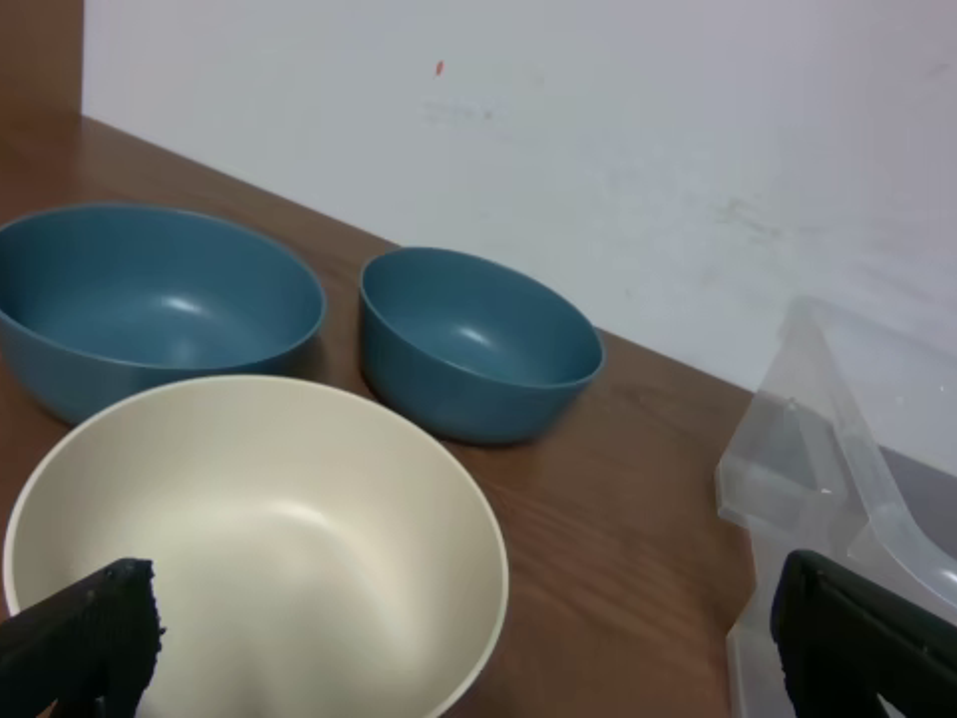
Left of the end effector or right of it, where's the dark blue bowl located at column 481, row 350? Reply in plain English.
I'd say right.
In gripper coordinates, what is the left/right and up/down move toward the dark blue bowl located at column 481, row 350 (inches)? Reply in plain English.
The gripper should go 0.8 inches to the right and 5.4 inches down.
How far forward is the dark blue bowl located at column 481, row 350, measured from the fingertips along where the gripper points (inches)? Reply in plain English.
14.8 inches ahead.
